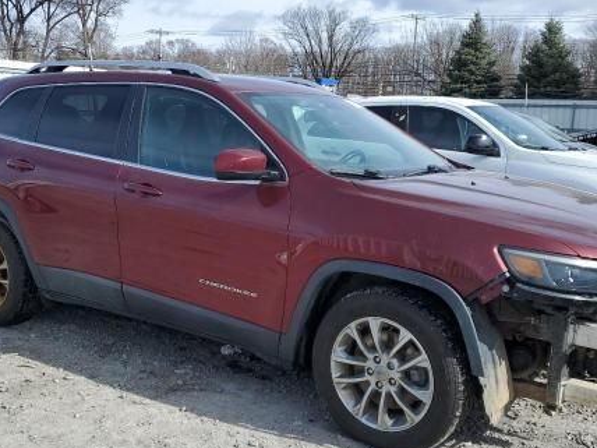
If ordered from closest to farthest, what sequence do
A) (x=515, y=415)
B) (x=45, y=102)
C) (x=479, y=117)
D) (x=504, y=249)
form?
(x=504, y=249)
(x=515, y=415)
(x=45, y=102)
(x=479, y=117)

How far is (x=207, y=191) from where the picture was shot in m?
4.24

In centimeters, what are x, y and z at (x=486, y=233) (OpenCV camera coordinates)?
(84, 4, 344)

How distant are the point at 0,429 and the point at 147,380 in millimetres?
918

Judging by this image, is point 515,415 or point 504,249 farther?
point 515,415

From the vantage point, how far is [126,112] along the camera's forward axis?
478 centimetres

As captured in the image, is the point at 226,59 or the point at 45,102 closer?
the point at 45,102

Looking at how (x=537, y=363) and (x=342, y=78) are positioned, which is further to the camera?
(x=342, y=78)

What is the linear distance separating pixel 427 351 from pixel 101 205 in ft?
7.41

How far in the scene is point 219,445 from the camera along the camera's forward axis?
3745 millimetres

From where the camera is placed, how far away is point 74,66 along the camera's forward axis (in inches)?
206

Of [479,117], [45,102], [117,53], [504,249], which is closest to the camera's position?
[504,249]

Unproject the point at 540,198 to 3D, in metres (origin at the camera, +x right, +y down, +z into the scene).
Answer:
(1.25, -0.13, 3.97)

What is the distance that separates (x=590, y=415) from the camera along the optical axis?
4223mm

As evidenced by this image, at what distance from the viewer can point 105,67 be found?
16.8 feet

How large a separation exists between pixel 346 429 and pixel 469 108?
5590 mm

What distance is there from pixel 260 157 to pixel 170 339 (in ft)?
6.11

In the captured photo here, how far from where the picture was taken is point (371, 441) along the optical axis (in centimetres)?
370

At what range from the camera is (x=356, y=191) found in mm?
3815

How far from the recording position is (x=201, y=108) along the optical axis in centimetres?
448

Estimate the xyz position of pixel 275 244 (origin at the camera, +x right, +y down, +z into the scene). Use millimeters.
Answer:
(-118, 108, 3944)

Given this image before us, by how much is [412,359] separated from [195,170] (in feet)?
5.41

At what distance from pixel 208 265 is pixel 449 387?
1.49m
